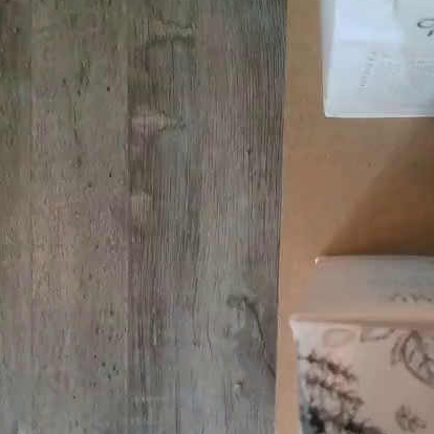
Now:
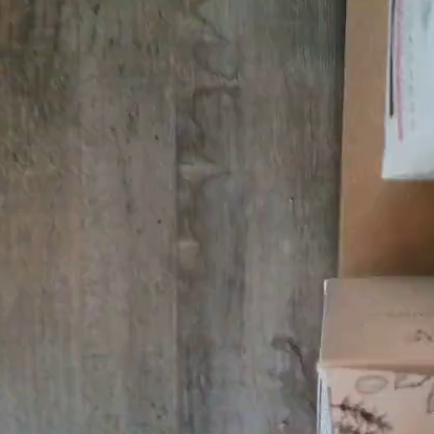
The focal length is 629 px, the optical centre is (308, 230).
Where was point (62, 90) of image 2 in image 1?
[14, 41]
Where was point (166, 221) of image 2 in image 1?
[118, 175]
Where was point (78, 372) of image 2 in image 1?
[27, 329]
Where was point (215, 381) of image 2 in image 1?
[168, 340]
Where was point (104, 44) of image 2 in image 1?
out of view
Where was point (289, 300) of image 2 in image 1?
[245, 257]
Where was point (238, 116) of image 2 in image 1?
[192, 67]
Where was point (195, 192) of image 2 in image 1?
[148, 145]
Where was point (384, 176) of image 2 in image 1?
[327, 115]
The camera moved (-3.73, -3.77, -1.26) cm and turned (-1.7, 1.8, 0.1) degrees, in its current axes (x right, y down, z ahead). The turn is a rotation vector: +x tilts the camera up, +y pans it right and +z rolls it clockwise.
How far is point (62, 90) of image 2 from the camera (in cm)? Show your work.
Same point in image 1: (14, 41)
Lens distortion: small
Corrected for the turn = (14, 41) rotated by (1.7, -1.8, -0.1) degrees = (-14, 18)
Shift in x = -14 - 62 = -76 px
Pixels from centre = -14 - 308 = -322 px
Depth = (focal length * move right - pixels from centre * move ahead) / shift = (629 * (-3.73) - (-322) * (-1.26)) / (-76) = (-2346.17 - 405.72) / (-76) = -2751.89 / (-76) = 36.2 cm
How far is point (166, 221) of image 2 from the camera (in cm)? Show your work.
Same point in image 1: (118, 175)
Lens distortion: small
Corrected for the turn = (118, 175) rotated by (1.7, -1.8, -0.1) degrees = (95, 156)
Shift in x = 95 - 166 = -71 px
Pixels from centre = 95 - 308 = -213 px
Depth = (focal length * move right - pixels from centre * move ahead) / shift = (629 * (-3.73) - (-213) * (-1.26)) / (-71) = (-2346.17 - 268.38) / (-71) = -2614.55 / (-71) = 36.8 cm
